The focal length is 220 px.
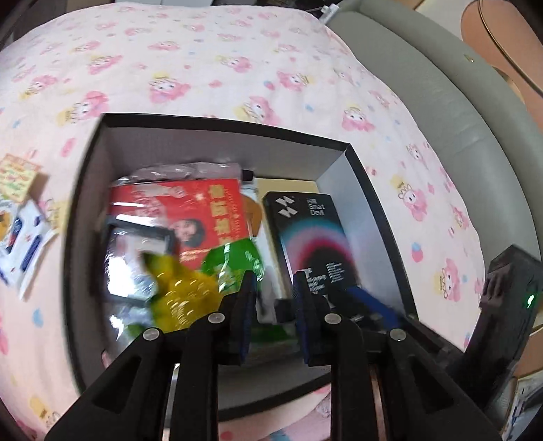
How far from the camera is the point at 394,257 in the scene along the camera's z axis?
0.214 meters

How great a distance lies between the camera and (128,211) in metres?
0.169

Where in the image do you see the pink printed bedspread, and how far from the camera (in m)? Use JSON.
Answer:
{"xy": [210, 75], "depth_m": 0.358}

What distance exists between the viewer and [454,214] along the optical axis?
1.228 feet

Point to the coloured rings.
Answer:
(309,235)

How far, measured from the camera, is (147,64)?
0.981ft

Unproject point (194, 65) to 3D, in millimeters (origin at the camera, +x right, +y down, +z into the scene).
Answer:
(-168, -336, 354)

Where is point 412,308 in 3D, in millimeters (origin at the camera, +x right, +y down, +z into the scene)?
(154, 96, 184)

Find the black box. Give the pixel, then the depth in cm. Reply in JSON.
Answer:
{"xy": [339, 176], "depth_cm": 28.9}

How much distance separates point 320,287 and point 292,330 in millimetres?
63

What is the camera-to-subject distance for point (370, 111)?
0.457 meters

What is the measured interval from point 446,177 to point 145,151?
0.689 metres

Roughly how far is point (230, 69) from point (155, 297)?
0.473 metres

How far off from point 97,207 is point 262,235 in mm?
166

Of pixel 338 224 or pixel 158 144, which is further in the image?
pixel 338 224

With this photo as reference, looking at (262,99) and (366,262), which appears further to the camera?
(262,99)

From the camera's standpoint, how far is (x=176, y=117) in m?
0.168

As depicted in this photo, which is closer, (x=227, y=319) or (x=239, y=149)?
(x=227, y=319)

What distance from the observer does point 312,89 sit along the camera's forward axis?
0.437 meters

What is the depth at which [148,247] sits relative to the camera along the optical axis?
0.546ft
